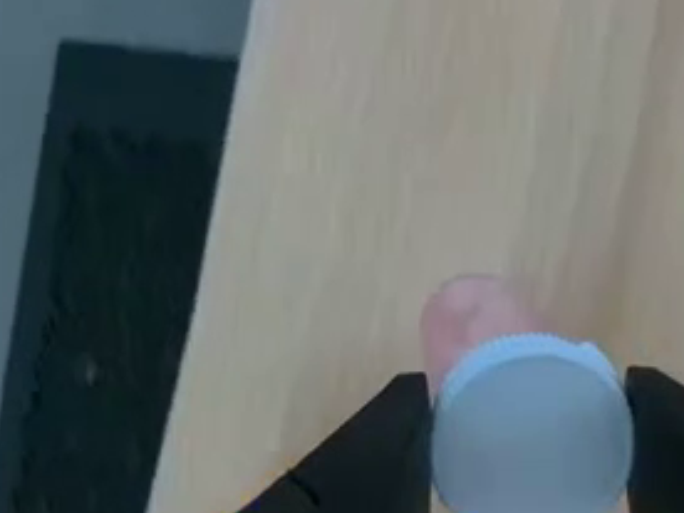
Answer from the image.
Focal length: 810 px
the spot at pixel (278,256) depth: 0.197 m
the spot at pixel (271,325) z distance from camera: 0.196 m
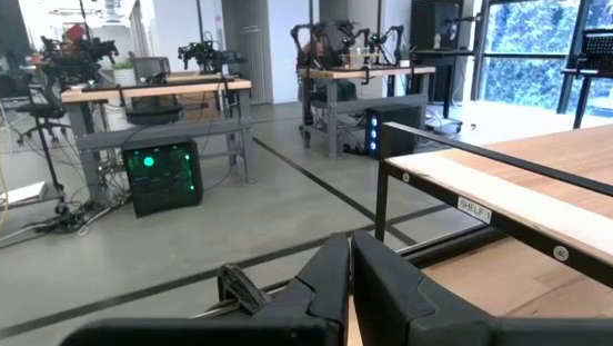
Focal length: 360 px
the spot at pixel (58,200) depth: 2.701 m
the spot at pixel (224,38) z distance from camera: 5.468 m
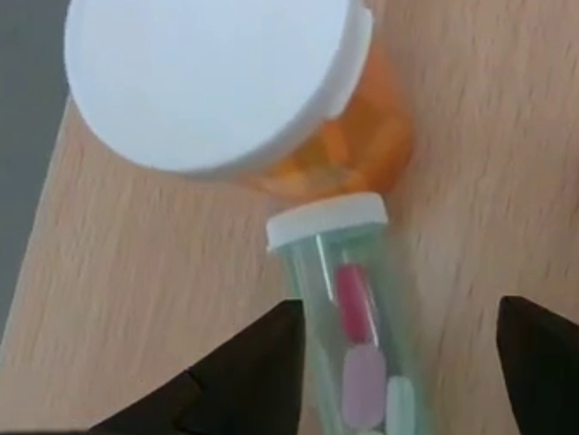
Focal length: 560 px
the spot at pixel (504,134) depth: 0.122 m
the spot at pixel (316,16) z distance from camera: 0.069 m
